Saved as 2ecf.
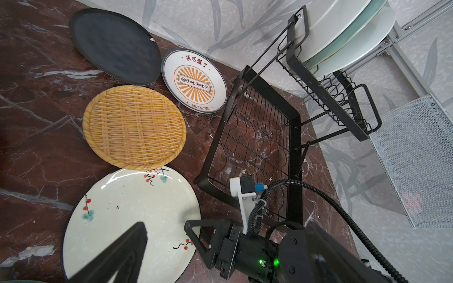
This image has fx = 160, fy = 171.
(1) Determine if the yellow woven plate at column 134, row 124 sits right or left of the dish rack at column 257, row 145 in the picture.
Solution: Left.
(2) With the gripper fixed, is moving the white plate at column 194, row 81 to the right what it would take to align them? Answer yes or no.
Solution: Yes.
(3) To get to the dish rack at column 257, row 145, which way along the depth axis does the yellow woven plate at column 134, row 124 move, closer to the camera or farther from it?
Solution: Farther.
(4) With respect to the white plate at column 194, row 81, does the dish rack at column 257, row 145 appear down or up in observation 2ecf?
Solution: Down.
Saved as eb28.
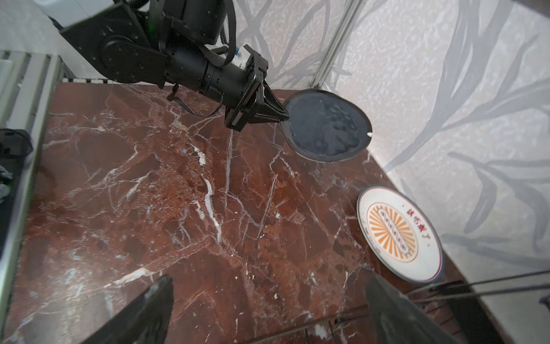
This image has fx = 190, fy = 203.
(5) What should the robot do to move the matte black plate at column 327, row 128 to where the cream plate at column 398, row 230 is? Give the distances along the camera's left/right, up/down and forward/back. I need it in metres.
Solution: Right: 0.181 m, down: 0.195 m and forward: 0.079 m.
